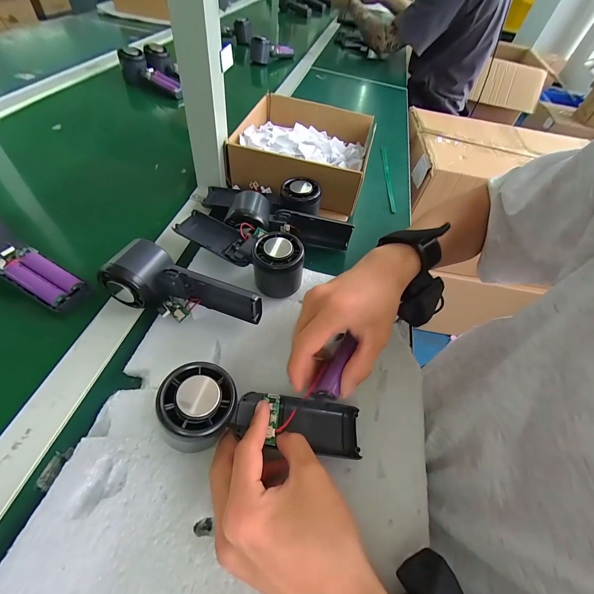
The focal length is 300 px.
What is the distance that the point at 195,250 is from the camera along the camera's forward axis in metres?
0.37

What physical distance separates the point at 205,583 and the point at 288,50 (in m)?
1.16

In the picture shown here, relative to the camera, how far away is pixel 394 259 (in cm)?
27.4

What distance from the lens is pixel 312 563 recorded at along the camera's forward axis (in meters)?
0.16

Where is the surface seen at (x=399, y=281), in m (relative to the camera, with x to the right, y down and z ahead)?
(0.090, -0.013, 0.260)

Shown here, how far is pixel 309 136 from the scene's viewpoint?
477 millimetres

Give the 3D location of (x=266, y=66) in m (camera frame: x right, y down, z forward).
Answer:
(-0.091, -0.684, 0.875)

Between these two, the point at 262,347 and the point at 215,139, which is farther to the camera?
the point at 215,139

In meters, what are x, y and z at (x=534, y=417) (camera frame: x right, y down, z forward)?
(0.171, 0.087, 0.213)

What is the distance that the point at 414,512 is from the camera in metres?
0.23

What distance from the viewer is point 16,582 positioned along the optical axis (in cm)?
18.4

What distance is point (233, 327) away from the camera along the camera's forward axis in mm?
310

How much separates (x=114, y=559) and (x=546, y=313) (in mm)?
358

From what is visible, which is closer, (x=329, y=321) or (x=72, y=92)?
(x=329, y=321)

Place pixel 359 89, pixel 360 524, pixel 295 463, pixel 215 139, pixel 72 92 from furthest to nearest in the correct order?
pixel 359 89 → pixel 72 92 → pixel 215 139 → pixel 360 524 → pixel 295 463

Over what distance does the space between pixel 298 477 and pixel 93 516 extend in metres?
0.15

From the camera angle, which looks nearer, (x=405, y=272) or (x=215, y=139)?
(x=405, y=272)

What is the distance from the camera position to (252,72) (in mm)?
880

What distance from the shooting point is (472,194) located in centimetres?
34.8

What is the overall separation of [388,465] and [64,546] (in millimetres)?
240

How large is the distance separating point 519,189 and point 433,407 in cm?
23.1

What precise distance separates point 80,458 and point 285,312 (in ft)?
0.70

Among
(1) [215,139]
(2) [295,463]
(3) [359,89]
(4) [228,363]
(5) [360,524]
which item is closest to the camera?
(2) [295,463]
